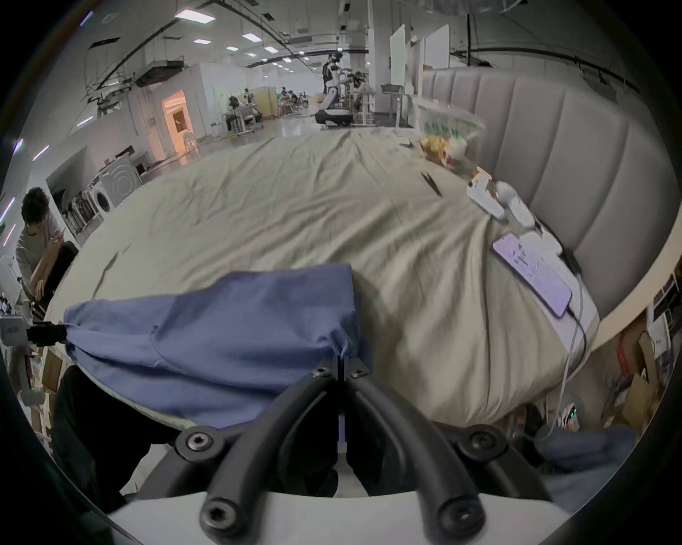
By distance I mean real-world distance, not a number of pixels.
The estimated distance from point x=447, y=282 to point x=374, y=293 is 9.4 centimeters.
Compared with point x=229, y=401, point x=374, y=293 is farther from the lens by 8.6 centimeters.
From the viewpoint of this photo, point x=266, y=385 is 14.5 centimeters away.
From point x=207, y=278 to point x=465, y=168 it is 61.8 centimeters.
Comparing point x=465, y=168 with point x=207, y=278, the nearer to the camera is point x=207, y=278.
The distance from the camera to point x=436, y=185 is 39.0 centimeters.
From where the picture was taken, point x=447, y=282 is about 22.5 centimeters away.
